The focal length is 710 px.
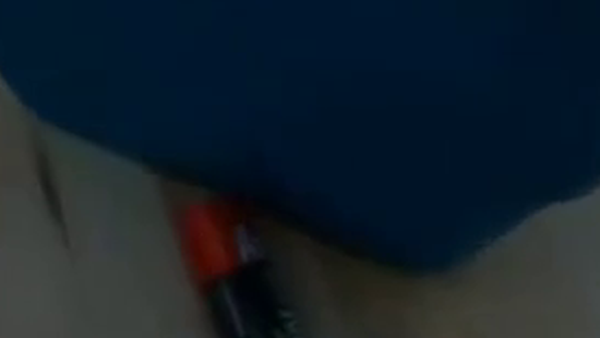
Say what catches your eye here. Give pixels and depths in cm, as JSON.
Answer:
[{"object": "blue tray", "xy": [389, 38], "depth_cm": 8.8}]

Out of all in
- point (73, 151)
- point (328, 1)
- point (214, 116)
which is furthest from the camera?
point (73, 151)

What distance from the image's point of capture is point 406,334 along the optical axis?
12.4cm

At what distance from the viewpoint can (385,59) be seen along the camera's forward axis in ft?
0.294

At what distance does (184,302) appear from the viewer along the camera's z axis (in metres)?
0.125

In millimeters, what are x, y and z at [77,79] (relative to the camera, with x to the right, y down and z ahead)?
(-36, -15, 115)

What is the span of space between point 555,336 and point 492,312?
11 mm

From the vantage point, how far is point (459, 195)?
0.107 metres

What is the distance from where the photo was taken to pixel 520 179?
10.1 cm

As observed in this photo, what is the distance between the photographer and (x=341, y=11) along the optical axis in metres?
0.087

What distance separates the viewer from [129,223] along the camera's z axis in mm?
131

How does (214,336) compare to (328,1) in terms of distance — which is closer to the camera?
(328,1)

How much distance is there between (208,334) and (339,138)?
0.044 m

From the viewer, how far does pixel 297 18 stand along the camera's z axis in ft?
0.292

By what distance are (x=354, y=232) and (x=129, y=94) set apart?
0.044 m

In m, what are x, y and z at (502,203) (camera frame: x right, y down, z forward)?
(0.029, 0.005, 0.108)

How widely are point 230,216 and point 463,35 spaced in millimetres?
58

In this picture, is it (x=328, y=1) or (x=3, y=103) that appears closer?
(x=328, y=1)
